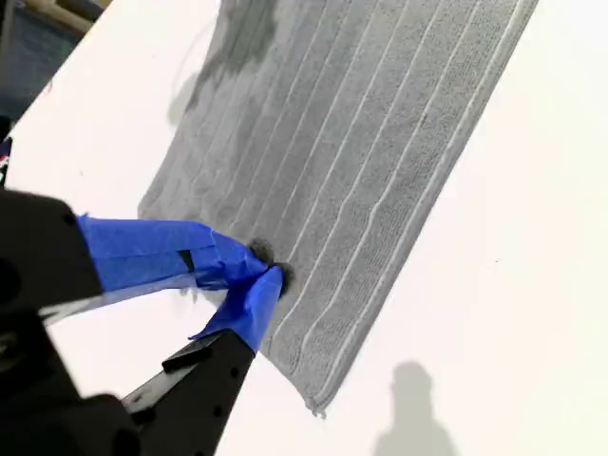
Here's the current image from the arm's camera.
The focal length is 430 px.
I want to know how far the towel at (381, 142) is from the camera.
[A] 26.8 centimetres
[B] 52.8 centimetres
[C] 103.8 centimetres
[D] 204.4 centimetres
[A]

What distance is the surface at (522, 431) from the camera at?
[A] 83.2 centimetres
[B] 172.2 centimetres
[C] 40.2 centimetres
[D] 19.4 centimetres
[D]

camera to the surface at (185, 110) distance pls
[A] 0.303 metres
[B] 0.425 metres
[B]

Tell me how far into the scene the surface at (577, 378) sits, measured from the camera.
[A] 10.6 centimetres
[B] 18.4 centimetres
[B]

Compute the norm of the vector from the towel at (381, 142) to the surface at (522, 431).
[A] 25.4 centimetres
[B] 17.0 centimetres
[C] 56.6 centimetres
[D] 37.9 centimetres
[B]

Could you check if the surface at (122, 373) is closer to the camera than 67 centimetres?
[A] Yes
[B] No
[A]

